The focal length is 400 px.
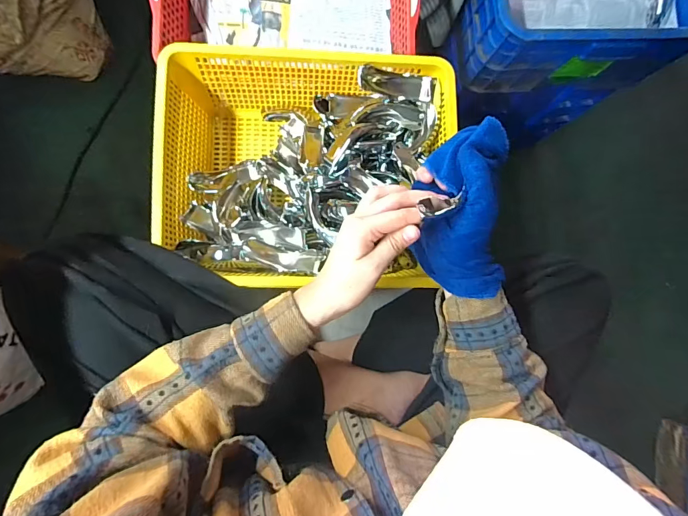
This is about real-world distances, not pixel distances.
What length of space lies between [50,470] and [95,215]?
0.888 m

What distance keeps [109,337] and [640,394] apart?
1.652 meters

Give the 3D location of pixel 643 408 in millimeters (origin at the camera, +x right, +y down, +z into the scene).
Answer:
(1039, 523, 1375)

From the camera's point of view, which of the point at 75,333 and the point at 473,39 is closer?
the point at 75,333

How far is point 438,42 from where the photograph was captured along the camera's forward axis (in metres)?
0.831

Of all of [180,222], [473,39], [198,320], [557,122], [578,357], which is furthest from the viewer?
[578,357]

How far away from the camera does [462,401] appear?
1.514 ft

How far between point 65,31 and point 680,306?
6.245 ft

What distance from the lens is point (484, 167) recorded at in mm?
390

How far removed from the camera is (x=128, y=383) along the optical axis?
386 millimetres

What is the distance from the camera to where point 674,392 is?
4.316 ft

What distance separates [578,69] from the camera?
2.535 ft

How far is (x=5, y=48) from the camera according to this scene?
954mm

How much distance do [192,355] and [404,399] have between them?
29.0cm

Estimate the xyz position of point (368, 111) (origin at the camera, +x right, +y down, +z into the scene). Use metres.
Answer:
(0.034, -0.210, 0.567)

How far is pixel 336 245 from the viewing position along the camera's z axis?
386 mm

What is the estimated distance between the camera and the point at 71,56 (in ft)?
3.401

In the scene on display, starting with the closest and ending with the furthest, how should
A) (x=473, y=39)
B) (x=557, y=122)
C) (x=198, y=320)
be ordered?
1. (x=198, y=320)
2. (x=473, y=39)
3. (x=557, y=122)

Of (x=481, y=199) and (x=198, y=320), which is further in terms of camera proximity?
(x=198, y=320)

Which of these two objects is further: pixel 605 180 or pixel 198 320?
pixel 605 180

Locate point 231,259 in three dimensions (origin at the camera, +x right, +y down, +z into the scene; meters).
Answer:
(-0.155, 0.002, 0.544)

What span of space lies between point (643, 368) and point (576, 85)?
3.423 ft

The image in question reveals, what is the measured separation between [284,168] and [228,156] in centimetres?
9.6
